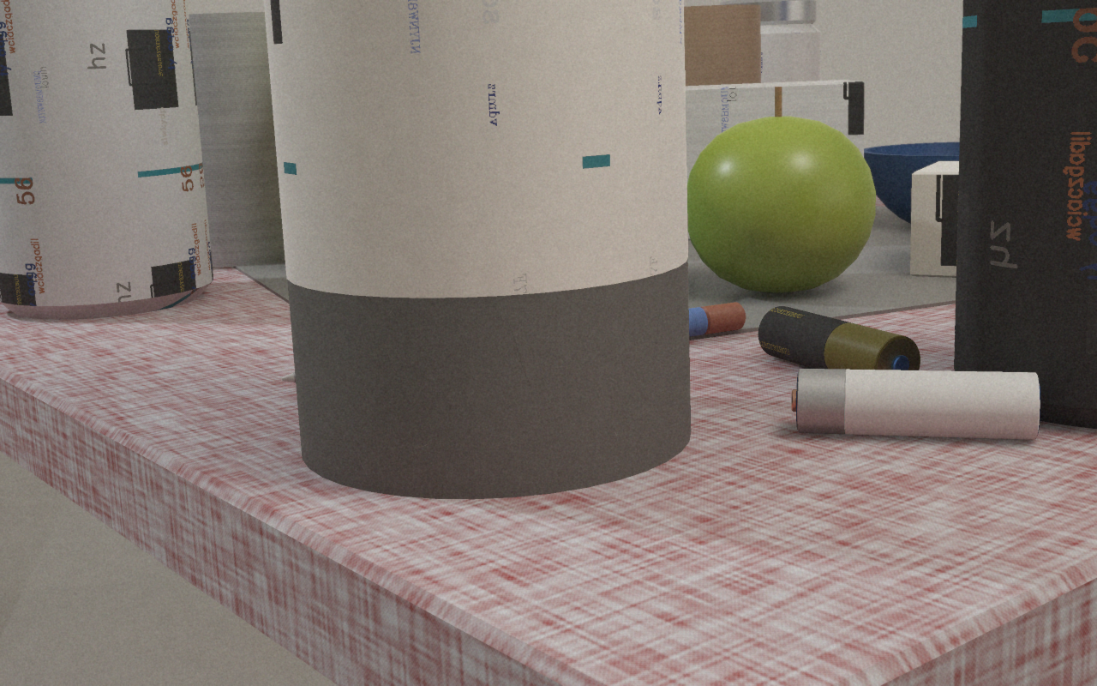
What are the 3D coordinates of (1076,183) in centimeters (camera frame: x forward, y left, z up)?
(27.2, -10.9, 3.3)

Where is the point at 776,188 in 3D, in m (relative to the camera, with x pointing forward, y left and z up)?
(0.423, -0.074, 0.050)

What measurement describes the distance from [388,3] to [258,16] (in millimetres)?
341

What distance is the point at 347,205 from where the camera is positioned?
0.251 meters

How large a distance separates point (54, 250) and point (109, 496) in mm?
161

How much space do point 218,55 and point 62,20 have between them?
0.116m

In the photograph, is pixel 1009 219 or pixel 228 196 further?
pixel 228 196

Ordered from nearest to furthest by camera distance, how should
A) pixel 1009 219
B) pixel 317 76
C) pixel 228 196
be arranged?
pixel 317 76
pixel 1009 219
pixel 228 196

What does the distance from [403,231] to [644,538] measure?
73mm

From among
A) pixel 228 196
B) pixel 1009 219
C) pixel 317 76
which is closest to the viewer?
pixel 317 76

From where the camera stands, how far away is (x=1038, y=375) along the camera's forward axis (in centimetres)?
28.5

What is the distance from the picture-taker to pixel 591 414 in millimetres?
258

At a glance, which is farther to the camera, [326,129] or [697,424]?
[697,424]

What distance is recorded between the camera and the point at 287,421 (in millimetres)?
319

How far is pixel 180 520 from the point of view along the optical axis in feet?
0.950

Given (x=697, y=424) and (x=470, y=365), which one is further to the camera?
(x=697, y=424)

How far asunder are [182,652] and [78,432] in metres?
1.744

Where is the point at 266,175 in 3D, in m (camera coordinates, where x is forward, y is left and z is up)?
(0.570, 0.122, 0.073)

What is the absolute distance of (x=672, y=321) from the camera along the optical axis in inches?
10.72

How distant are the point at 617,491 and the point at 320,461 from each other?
0.063 meters

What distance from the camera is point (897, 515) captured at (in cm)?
23.8

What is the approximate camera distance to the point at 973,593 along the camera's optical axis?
7.97 inches

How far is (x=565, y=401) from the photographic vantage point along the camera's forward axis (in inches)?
10.04
